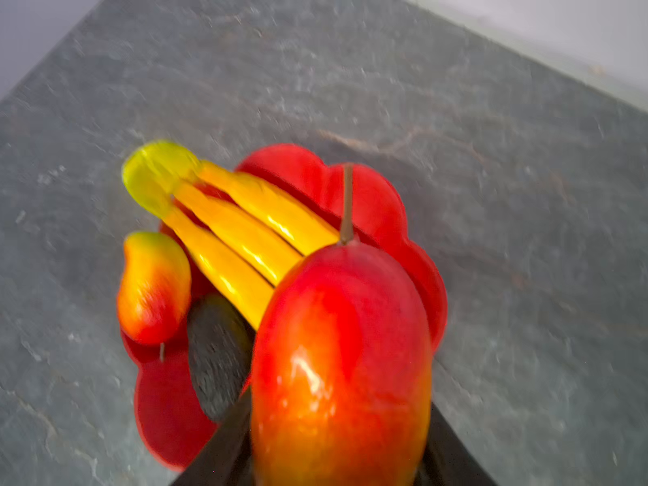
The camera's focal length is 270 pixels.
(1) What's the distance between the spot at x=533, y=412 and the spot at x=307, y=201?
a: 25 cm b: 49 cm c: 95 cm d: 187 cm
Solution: a
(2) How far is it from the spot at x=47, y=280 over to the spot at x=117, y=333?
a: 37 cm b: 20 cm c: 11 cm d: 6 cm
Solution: c
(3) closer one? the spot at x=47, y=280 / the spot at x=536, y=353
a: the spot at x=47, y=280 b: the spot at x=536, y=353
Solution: b
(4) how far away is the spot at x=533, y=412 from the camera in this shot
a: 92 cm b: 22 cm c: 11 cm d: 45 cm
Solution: b
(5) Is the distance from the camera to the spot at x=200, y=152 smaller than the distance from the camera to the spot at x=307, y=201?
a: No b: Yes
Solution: a
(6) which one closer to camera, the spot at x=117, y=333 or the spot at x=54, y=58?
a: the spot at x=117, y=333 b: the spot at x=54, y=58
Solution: a
